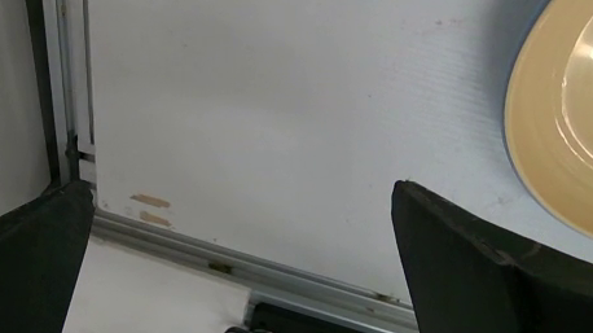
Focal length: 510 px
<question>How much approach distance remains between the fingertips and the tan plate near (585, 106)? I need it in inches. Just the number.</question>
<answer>3.5</answer>
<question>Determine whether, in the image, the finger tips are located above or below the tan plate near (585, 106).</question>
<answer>below</answer>
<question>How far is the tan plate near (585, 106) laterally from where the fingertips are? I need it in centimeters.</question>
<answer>right 17.2</answer>
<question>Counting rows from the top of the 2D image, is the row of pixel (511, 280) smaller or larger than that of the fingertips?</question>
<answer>larger</answer>
